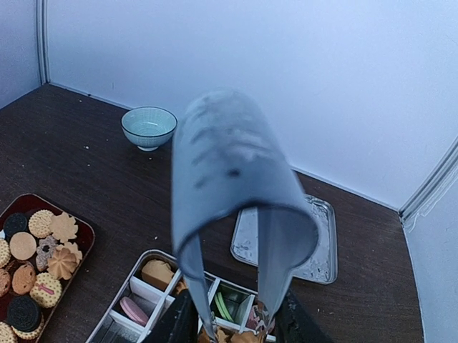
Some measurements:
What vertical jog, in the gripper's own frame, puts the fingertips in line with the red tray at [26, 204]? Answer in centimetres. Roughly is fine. down: 8 cm
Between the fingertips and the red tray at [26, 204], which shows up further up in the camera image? the red tray at [26, 204]
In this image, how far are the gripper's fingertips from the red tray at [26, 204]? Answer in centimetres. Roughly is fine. roughly 38 cm
